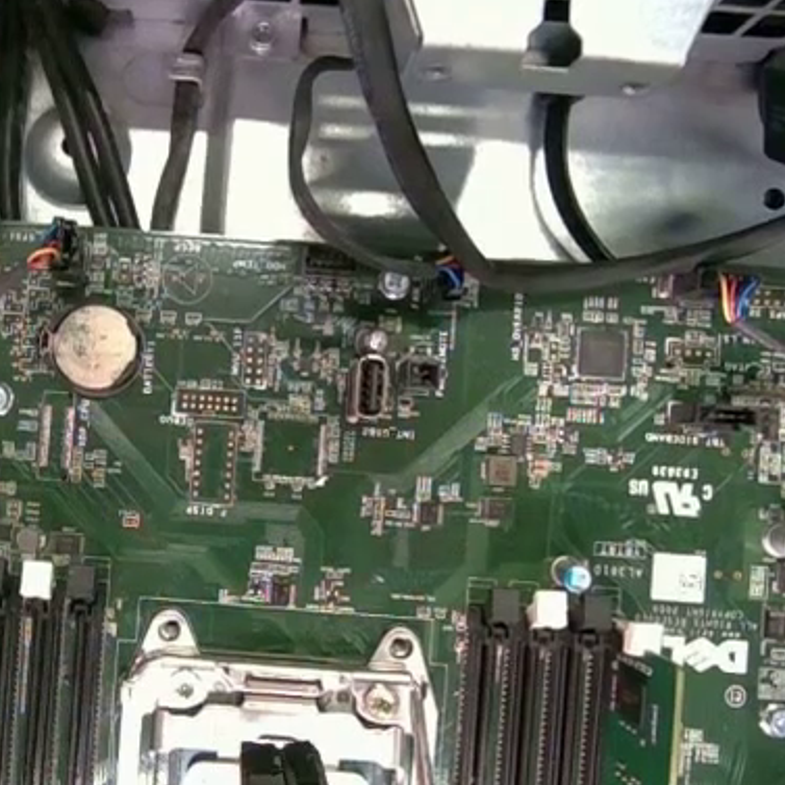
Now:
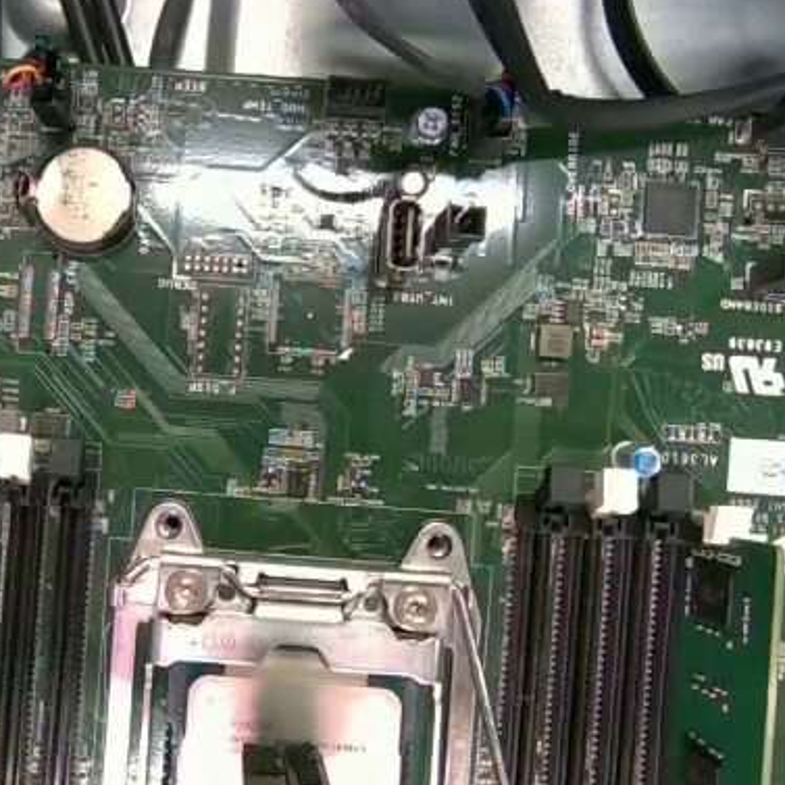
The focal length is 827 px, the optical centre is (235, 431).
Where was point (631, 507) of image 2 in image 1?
[562, 623]
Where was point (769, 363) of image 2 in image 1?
[687, 488]
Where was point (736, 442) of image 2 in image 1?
[658, 557]
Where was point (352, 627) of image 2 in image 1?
[326, 718]
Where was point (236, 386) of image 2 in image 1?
[227, 509]
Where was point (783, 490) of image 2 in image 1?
[699, 598]
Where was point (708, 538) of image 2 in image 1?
[628, 649]
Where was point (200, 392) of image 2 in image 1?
[196, 514]
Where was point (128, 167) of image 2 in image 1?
[133, 319]
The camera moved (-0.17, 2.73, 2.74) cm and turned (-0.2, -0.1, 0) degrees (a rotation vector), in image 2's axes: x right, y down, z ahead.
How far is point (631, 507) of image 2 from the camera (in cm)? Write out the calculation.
Match in image 1: (562, 623)
Lens distortion: small
With the camera's turn undone = (562, 623) rotated by (0.2, 0.1, 0) degrees = (563, 620)
Shift in y = 620 − 507 = 113 px
Pixels from centre = 620 − 431 = 189 px
Depth = (focal length × move down − pixels from centre × move ahead) ÷ shift = (827 × 2.73 − 189 × 2.74) ÷ 113 = (2257.71 − 517.86) ÷ 113 = 1739.85 ÷ 113 = 15.4 cm
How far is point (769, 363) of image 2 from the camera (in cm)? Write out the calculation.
Match in image 1: (687, 488)
Lens distortion: small
With the camera's turn undone = (687, 488) rotated by (0.2, 0.1, 0) degrees = (689, 485)
Shift in y = 485 − 363 = 122 px
Pixels from centre = 485 − 431 = 54 px
Depth = (focal length × move down − pixels from centre × move ahead) ÷ shift = (827 × 2.73 − 54 × 2.74) ÷ 122 = (2257.71 − 147.96) ÷ 122 = 2109.75 ÷ 122 = 17.3 cm
